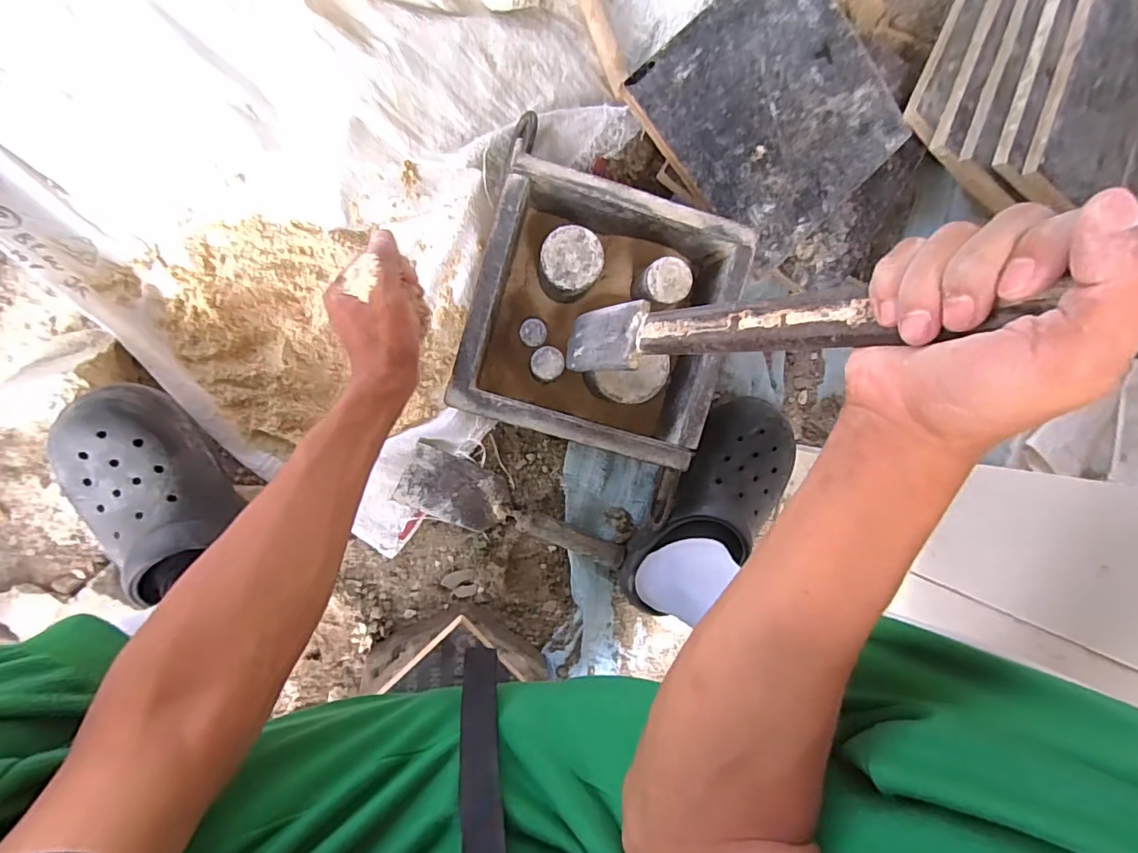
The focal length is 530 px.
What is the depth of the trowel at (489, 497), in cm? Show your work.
Endpoints: (405, 469), (621, 560)
Real size ~ 26.4 cm
Size in the image = sqrt((621 - 405)**2 + (560 - 469)**2) = 234 px
Depth = focal length * real size / size in the image = 530 * 26.4 / 234 = 59.8 cm
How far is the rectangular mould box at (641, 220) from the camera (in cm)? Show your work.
Endpoints: (537, 114), (454, 409)
Real size ~ 31.4 cm
Size in the image = sqrt((537 - 454)**2 + (409 - 114)**2) = 306 px
Depth = focal length * real size / size in the image = 530 * 31.4 / 306 = 54.4 cm
